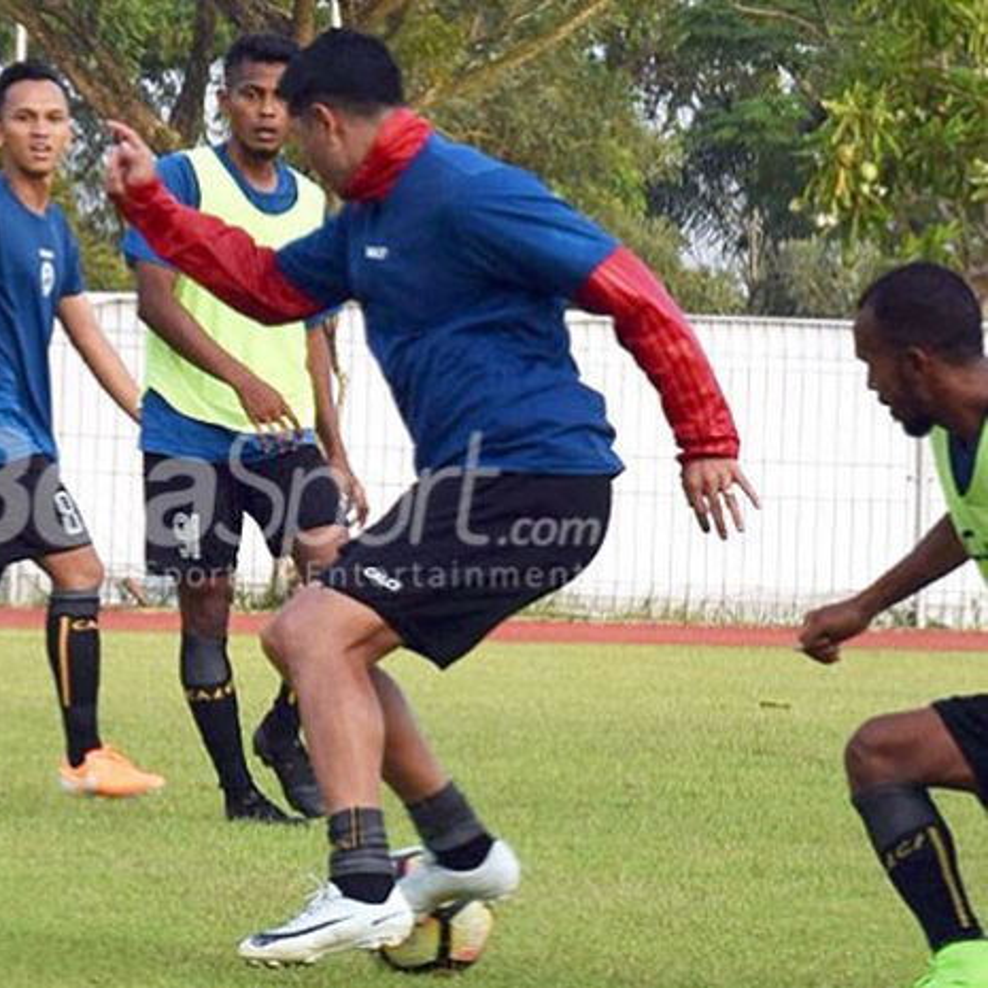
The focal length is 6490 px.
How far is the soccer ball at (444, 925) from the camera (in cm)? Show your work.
Endpoints: (416, 848), (416, 972)
True size ≈ 27.3 cm
Apparent size = 972 − 848 = 124 px
Distance from the camera = focal length × true size ÷ apparent size = 6490 × 27.3 ÷ 124 = 1428.8 cm
